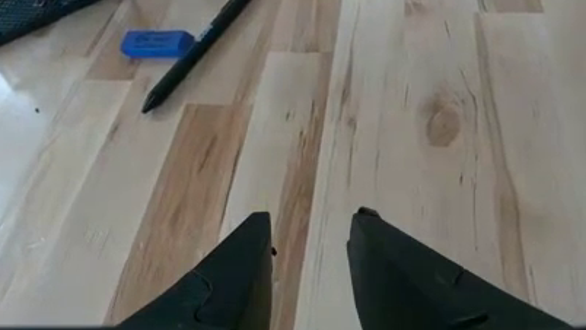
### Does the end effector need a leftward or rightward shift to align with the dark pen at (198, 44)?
left

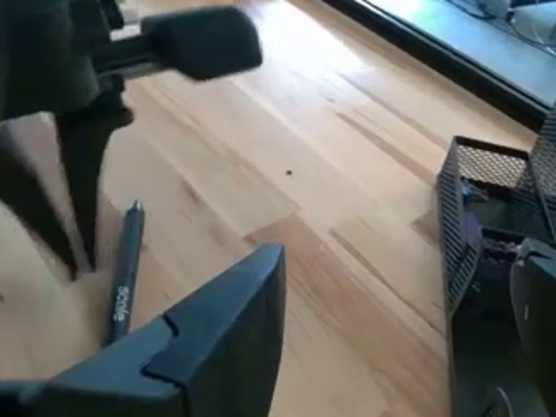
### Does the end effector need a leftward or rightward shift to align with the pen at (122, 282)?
left

